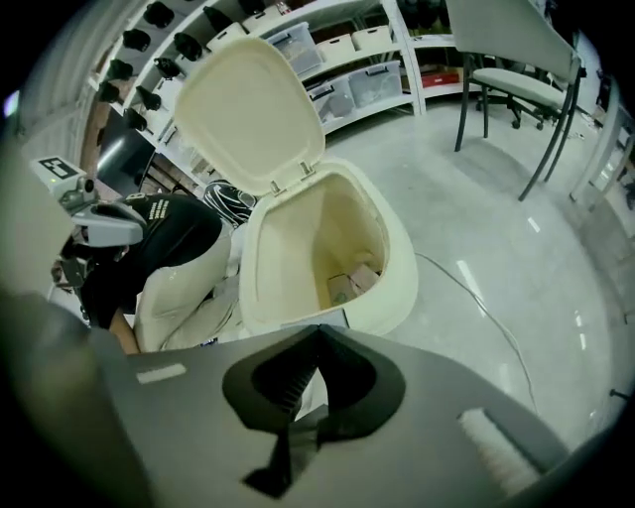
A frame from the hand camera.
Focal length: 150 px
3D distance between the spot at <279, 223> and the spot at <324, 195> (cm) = 11
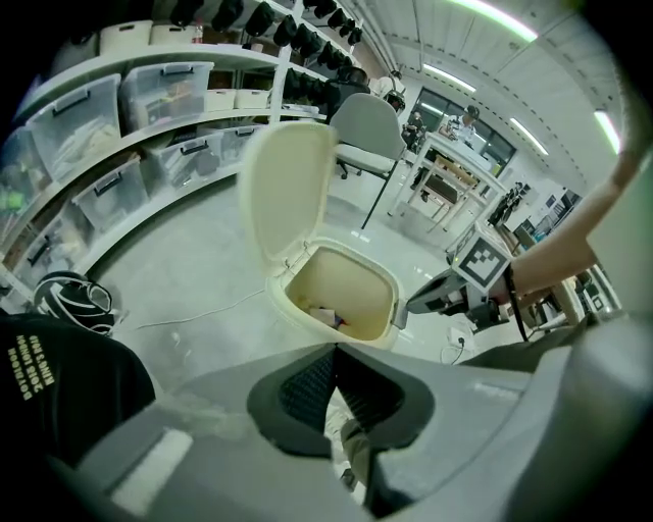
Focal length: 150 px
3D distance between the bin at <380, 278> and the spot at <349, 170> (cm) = 199
